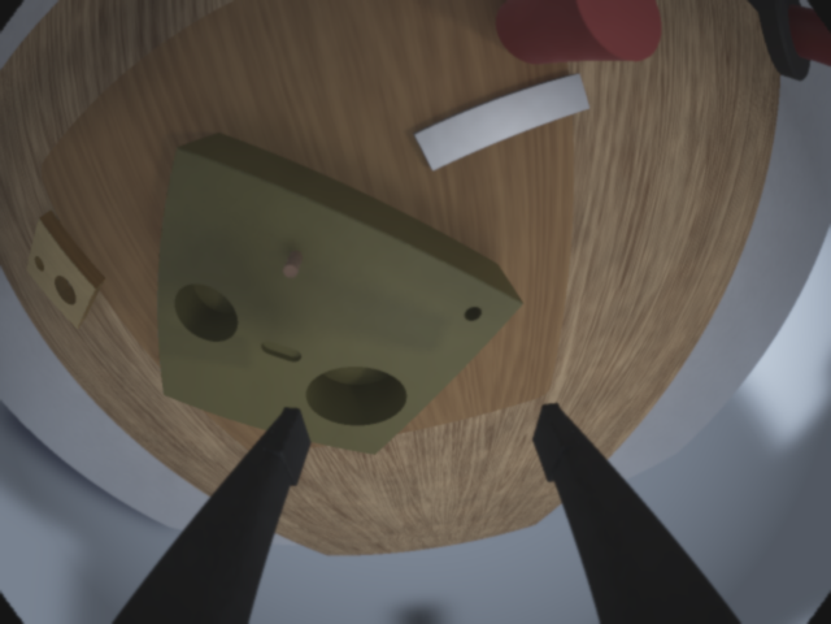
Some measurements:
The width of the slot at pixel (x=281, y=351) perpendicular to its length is 0.8 cm.
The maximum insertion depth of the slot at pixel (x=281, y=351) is 0.3 cm.
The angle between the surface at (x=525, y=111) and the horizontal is 0°.
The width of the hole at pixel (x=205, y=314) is 3.1 cm.
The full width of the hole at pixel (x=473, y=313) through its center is 0.8 cm.
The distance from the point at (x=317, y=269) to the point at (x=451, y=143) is 7.0 cm.
